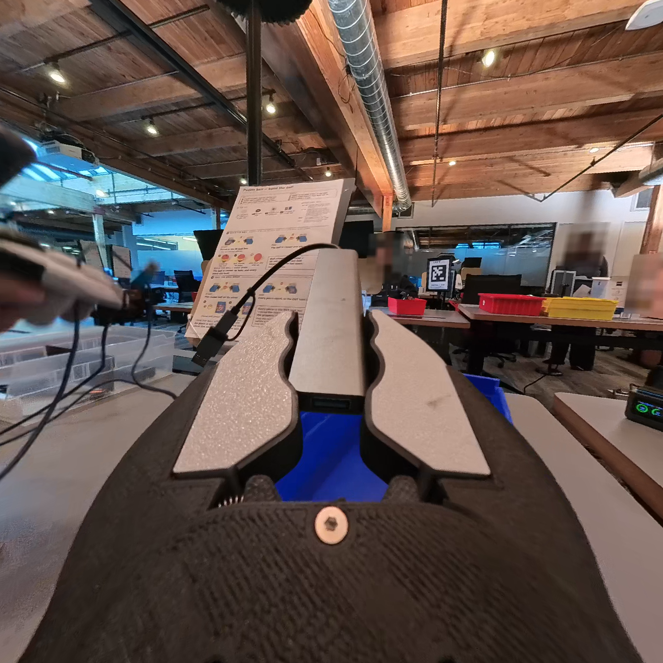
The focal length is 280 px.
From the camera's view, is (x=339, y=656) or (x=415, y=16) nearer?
(x=339, y=656)

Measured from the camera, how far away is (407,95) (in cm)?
376.6

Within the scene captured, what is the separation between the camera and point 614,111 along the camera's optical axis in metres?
3.989

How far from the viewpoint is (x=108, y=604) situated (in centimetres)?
4.1

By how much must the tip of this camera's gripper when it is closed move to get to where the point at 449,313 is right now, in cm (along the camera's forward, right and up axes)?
(193.2, 88.0, 13.0)

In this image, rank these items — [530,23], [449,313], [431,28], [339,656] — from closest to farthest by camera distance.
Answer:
[339,656]
[449,313]
[530,23]
[431,28]

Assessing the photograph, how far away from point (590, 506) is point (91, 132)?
23.651 feet

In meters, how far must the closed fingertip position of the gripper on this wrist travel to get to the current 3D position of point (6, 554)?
0.342

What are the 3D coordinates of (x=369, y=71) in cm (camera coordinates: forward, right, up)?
(233.1, 32.0, 217.4)

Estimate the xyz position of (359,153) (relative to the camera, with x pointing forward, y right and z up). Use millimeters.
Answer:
(4234, 423, 2715)

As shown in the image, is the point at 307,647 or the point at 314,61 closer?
the point at 307,647

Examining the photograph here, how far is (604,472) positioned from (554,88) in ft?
15.791

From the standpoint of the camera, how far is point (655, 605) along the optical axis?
0.207 metres

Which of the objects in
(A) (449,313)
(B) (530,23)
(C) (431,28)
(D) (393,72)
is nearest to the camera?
(A) (449,313)

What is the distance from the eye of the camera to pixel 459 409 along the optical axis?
77mm

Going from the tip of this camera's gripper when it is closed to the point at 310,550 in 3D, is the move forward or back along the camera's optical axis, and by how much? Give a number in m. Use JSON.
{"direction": "back", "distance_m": 0.098}

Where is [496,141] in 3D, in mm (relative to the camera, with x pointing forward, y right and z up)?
(4562, 2710, 3112)

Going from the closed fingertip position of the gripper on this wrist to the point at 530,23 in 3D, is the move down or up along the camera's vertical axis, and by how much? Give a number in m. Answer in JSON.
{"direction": "up", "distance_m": 2.590}

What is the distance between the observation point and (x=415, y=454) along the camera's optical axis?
0.217 feet

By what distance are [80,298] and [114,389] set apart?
0.387m

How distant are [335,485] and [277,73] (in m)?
2.636

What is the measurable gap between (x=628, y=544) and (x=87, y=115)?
20.698ft

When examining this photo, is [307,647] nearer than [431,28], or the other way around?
[307,647]

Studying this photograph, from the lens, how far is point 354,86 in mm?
2899

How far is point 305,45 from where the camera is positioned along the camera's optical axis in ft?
7.572

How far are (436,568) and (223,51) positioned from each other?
4.671 metres

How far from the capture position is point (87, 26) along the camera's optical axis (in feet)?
9.516
